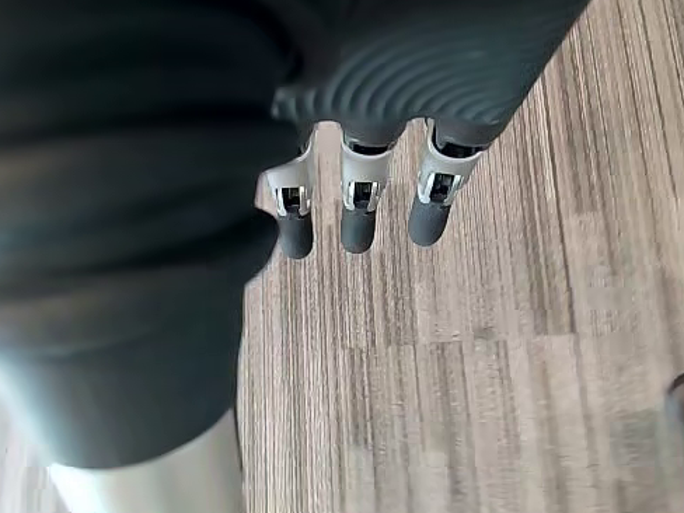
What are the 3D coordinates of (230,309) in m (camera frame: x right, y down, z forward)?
(-0.017, 0.008, 0.066)

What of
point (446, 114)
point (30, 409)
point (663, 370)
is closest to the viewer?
point (30, 409)

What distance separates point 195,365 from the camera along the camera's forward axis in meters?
0.063

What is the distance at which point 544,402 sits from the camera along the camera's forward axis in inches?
21.23

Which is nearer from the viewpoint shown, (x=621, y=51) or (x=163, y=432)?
(x=163, y=432)

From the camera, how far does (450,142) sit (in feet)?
0.416

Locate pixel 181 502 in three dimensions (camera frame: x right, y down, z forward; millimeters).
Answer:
(-27, 42, 69)

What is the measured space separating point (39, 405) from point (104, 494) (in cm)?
1.7

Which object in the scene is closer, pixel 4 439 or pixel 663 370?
pixel 663 370

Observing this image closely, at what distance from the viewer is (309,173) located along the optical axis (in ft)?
0.472

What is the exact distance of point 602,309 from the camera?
53.5 cm

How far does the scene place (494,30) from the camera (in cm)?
7.2

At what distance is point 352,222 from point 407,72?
0.103 meters

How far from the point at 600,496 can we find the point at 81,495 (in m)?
0.611

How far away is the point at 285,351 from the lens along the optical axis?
2.313 feet

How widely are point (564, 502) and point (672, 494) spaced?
11.3cm

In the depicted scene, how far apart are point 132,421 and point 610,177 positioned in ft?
2.091

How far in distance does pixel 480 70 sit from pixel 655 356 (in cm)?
56.6

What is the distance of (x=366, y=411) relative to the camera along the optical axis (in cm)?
63.0

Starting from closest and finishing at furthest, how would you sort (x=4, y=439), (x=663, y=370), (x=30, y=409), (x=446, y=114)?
(x=30, y=409), (x=446, y=114), (x=663, y=370), (x=4, y=439)

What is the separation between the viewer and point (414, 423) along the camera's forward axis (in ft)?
1.966

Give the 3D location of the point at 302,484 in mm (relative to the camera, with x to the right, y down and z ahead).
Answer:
(-63, 365, 656)
